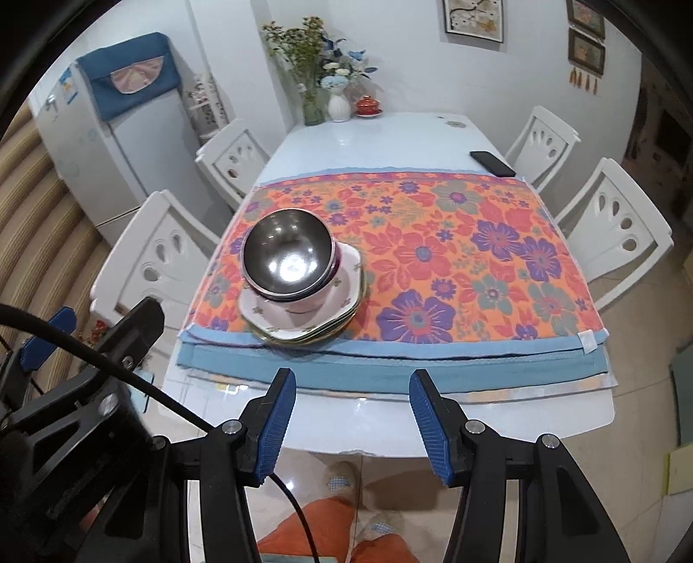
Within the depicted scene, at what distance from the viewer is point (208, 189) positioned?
4.058 ft

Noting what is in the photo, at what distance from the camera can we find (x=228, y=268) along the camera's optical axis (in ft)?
1.61

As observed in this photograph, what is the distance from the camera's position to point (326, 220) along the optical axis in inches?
20.93

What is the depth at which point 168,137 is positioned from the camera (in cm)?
84.2

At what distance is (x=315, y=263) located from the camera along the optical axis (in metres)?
0.33

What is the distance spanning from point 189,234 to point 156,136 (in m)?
0.74

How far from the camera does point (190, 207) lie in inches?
44.39

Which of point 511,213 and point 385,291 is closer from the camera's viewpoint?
point 385,291

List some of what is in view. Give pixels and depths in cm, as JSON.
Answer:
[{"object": "floral cloth", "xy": [455, 256], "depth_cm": 43.8}]

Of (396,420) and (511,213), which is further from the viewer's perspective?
(511,213)

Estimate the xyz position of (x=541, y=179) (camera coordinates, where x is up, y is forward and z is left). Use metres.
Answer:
(0.482, 0.726, -0.724)

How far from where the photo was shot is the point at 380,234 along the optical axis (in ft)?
1.61

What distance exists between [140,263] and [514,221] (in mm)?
807

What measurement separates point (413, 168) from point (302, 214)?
1.478ft

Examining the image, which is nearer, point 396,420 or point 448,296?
point 396,420

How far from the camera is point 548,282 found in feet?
1.25

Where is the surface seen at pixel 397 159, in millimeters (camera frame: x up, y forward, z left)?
(423, 670, -138)

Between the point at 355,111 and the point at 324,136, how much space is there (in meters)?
0.28
